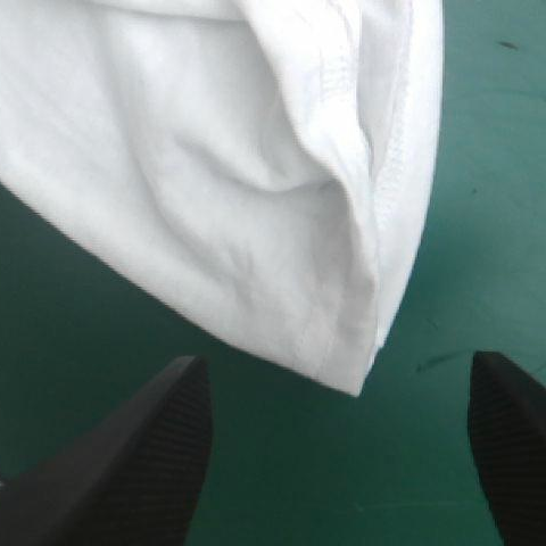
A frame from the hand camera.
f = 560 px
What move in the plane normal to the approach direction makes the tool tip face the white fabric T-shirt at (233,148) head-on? 2.6 centimeters to the left, 4.6 centimeters up
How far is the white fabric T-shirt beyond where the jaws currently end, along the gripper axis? 4.2 centimeters
